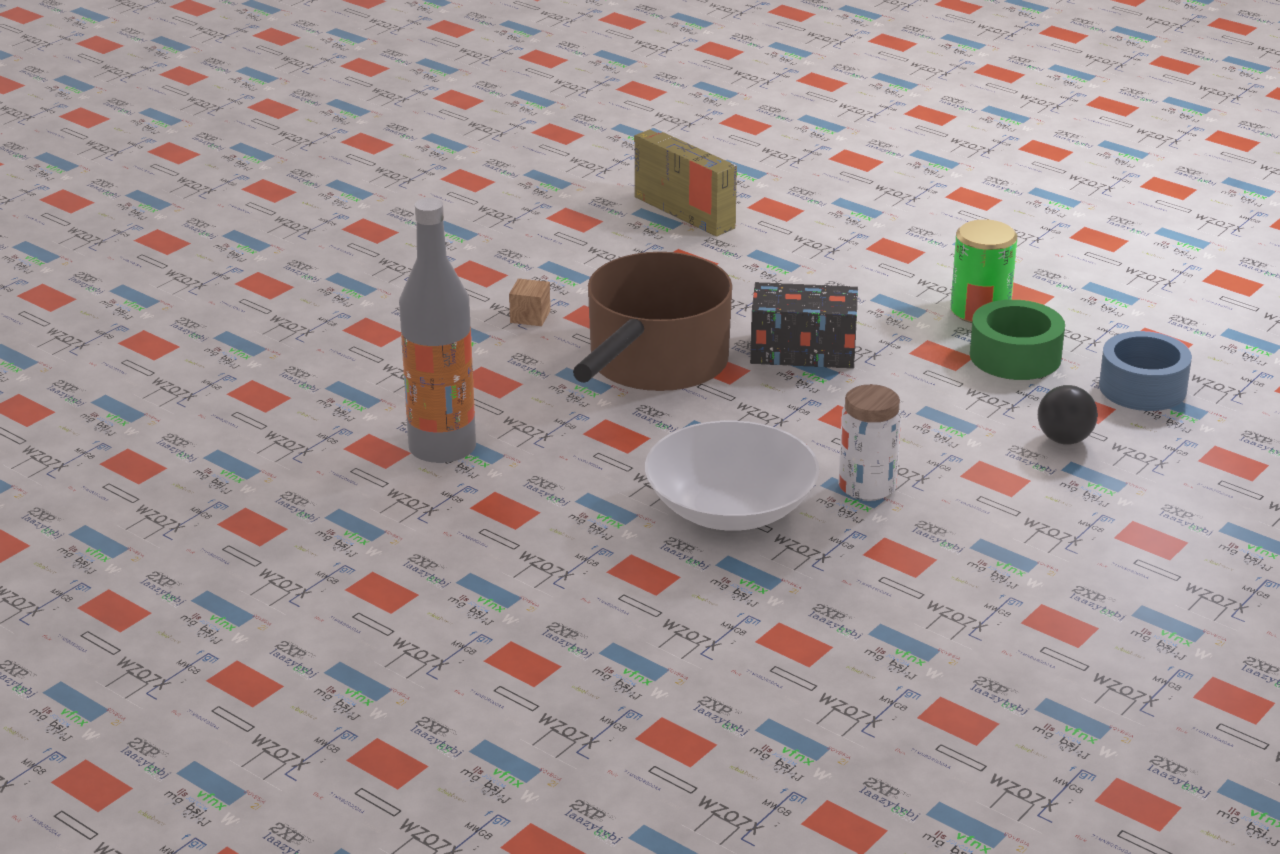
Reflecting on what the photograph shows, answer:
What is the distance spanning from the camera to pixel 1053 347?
2.74 metres

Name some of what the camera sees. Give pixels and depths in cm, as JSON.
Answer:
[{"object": "pot", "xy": [658, 342], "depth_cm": 269.6}]

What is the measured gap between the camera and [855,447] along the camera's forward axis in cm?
250.1

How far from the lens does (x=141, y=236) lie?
10.060ft

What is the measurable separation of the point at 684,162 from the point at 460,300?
62.6 centimetres

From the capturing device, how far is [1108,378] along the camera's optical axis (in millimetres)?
2704

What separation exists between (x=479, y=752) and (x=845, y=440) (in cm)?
57.1

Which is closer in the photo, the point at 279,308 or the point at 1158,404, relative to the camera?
the point at 1158,404

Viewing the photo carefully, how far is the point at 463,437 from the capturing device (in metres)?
2.60

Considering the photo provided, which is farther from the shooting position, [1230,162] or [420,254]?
[1230,162]

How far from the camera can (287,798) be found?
2130 mm

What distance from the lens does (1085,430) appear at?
8.527 ft

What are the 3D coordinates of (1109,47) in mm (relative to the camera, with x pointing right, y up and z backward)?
(719, 581, -3589)

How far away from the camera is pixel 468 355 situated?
100.71 inches

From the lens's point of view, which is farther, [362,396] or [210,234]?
[210,234]

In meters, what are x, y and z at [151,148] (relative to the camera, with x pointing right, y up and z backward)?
(-0.686, 0.391, -3.293)

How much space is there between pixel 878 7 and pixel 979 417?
4.051ft

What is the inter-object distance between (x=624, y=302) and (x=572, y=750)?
0.80 m
